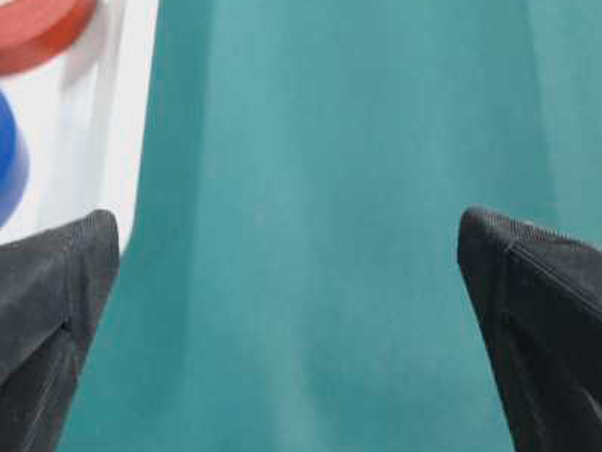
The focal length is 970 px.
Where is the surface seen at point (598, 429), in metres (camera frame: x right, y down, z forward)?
(0.040, 0.027, 0.132)

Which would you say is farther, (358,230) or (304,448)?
(358,230)

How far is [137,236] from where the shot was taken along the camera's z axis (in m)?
0.323

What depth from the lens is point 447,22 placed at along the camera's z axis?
36.4 cm

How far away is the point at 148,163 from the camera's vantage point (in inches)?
13.22

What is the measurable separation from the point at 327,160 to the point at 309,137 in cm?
1.1

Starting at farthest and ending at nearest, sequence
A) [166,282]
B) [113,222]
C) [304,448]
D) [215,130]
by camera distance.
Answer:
1. [215,130]
2. [166,282]
3. [304,448]
4. [113,222]

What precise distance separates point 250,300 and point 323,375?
3.4cm

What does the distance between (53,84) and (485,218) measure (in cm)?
23.5

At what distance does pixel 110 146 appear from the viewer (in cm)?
29.5

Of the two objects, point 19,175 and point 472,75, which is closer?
point 19,175

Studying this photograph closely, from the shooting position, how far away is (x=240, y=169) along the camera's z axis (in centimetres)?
33.5

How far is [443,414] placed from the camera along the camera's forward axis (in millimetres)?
297

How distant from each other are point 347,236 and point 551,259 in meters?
0.195

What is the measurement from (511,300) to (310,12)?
0.247 m

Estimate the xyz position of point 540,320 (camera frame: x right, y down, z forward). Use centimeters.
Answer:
(3.1, 1.2, 12.7)

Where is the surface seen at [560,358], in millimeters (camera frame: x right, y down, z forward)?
(32, 16, 121)

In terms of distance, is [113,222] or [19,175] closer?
[113,222]

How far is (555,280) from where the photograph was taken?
0.403ft

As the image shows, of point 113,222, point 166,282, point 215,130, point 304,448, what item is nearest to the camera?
point 113,222

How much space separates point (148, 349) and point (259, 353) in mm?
35

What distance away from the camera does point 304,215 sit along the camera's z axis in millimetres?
328

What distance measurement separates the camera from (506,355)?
5.65 inches
